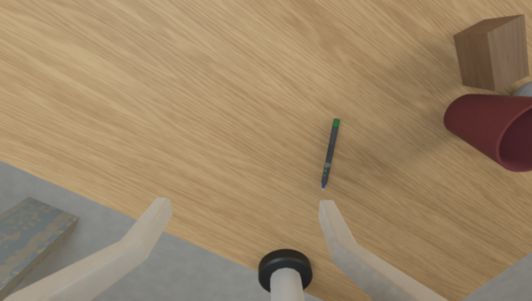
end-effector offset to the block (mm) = right by 229, up by 69, forward by 150
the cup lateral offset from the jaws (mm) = right by 227
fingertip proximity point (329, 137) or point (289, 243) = point (329, 137)
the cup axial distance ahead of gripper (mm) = 122
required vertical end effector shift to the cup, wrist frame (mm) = up by 5
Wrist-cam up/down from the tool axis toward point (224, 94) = up
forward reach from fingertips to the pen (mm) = 181
